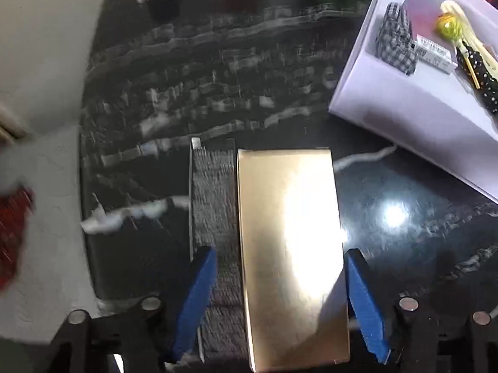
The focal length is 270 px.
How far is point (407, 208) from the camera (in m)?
0.158
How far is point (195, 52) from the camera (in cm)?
17.9
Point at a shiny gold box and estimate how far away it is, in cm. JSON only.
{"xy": [295, 298], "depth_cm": 10.3}
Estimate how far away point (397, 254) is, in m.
0.149
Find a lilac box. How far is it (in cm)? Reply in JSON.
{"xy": [429, 112], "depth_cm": 12.8}
